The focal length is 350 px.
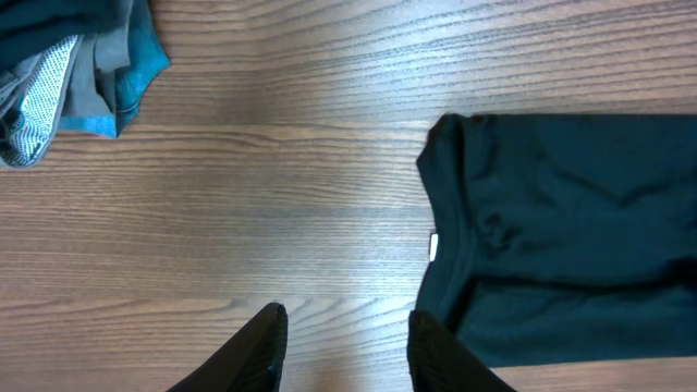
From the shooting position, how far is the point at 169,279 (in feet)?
1.07

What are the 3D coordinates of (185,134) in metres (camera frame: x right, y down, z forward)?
(-0.132, -0.050, 0.283)

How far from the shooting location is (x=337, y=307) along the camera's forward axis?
1.107ft

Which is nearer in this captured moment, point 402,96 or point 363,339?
point 402,96

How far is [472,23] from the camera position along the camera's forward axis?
0.26 meters

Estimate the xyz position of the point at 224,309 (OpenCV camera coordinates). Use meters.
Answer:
(-0.119, 0.108, 0.336)

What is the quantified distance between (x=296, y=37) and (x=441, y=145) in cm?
13.8

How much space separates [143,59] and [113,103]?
0.04 metres

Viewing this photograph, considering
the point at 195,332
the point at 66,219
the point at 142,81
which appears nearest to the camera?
the point at 142,81

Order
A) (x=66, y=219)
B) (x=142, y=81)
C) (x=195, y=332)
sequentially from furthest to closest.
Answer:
(x=195, y=332), (x=66, y=219), (x=142, y=81)

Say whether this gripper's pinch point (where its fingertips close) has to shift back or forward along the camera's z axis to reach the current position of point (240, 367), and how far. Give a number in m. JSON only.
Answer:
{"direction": "back", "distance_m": 0.034}

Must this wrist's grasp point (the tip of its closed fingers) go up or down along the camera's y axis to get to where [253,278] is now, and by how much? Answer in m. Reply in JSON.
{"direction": "down", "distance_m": 0.041}

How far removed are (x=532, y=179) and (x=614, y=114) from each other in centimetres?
8.0

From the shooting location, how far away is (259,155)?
0.949ft

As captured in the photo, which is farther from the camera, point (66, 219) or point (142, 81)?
point (66, 219)

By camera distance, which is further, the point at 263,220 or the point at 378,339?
the point at 378,339

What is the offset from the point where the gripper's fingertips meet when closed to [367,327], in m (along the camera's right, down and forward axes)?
(0.018, 0.094, 0.250)

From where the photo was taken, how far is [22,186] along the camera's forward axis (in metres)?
0.29

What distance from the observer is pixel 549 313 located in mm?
327

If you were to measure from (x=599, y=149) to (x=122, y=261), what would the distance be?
1.391 ft

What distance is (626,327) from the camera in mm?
333

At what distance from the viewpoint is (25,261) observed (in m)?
0.32

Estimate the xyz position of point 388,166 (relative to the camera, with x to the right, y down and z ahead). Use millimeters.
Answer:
(32, -26, 294)

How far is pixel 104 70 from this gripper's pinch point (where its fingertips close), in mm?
207

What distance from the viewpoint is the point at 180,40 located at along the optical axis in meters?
0.26

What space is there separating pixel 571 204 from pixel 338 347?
0.830 ft

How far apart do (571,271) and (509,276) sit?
0.184 ft
